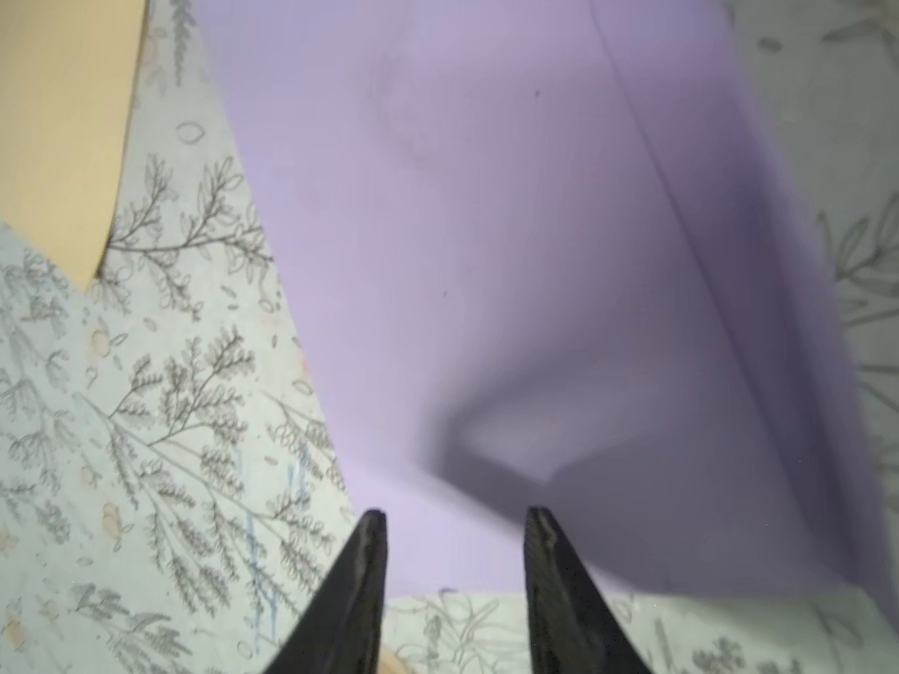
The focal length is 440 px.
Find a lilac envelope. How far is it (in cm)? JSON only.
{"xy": [563, 307], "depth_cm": 9.4}
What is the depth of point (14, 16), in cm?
14.3
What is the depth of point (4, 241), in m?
0.166
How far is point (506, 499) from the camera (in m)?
0.106
